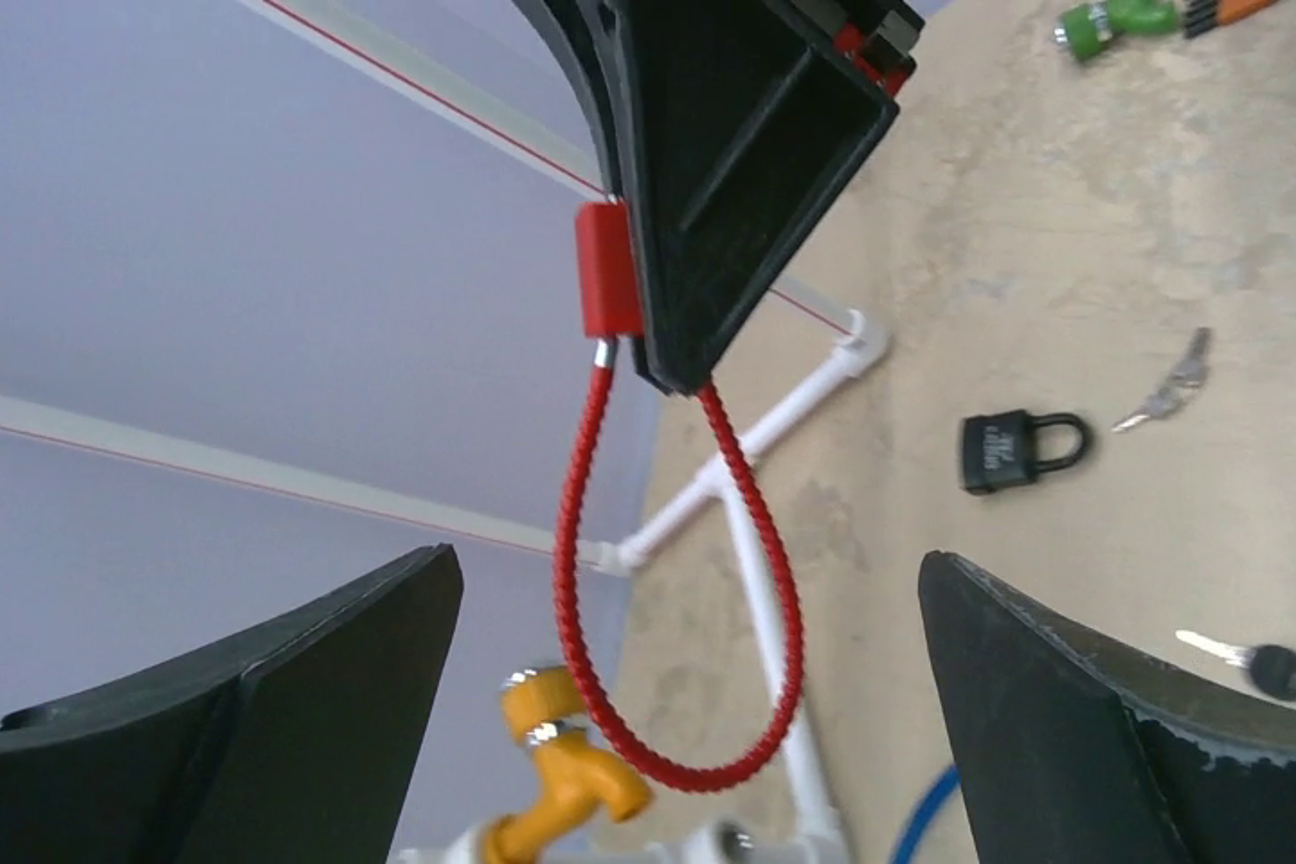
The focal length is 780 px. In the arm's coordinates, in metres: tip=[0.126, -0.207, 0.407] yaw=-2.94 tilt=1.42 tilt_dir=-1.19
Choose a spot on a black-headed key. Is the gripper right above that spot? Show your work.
Black-headed key: at (1259, 670)
Going straight down, the gripper lands at: (1293, 744)
Gap right in the image ≈ -0.003 m
Gap up in the image ≈ 0.036 m
Image right, in the arm's axes = (cos(yaw), sin(yaw)) = (cos(-2.94), sin(-2.94)) = (-0.980, -0.200)
Image up, in the arm's axes = (-sin(yaw), cos(yaw)) = (0.200, -0.980)
Move = gap right × image right + gap up × image up = -0.003 × (-0.980, -0.200) + 0.036 × (0.200, -0.980) = (0.010, -0.035) m
Goal = tip + move = (0.126, -0.207) + (0.010, -0.035) = (0.136, -0.242) m
Distance to move = √(0.010² + (-0.035)²) = 0.036 m
Lined up (within 0.02 m)? 0.036 ≥ 0.02, so no
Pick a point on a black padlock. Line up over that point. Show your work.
Black padlock: at (1021, 447)
Going straight down, the gripper lands at: (1293, 744)
Gap right in the image ≈ -0.097 m
Gap up in the image ≈ 0.198 m
Image right, in the arm's axes = (cos(yaw), sin(yaw)) = (cos(-2.94), sin(-2.94)) = (-0.980, -0.200)
Image up, in the arm's axes = (-sin(yaw), cos(yaw)) = (0.200, -0.980)
Move = gap right × image right + gap up × image up = -0.097 × (-0.980, -0.200) + 0.198 × (0.200, -0.980) = (0.135, -0.175) m
Goal = tip + move = (0.126, -0.207) + (0.135, -0.175) = (0.261, -0.382) m
Distance to move = √(0.135² + (-0.175)²) = 0.221 m
Lined up before moving (within 0.02 m)? 0.221 ≥ 0.02, so no
